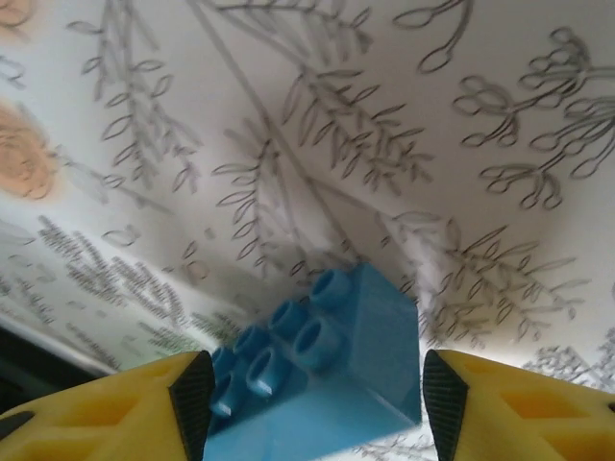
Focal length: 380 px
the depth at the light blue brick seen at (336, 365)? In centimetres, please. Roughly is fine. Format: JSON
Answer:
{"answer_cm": 7}
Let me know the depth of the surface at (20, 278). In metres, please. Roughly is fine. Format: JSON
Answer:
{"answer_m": 0.12}
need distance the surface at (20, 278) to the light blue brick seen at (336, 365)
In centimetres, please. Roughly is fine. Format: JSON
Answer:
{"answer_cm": 11}
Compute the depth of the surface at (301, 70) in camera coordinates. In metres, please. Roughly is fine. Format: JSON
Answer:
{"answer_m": 0.07}
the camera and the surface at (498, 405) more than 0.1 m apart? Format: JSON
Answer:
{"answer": false}
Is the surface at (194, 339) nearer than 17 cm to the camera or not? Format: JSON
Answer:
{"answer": true}
